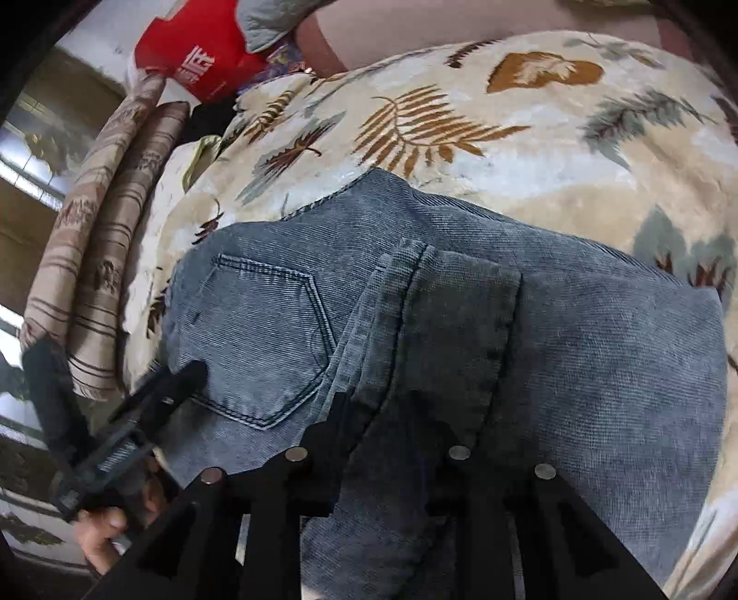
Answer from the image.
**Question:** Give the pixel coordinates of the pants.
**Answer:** <576, 350>

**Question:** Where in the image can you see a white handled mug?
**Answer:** I can't answer that: there isn't a white handled mug in the photo.

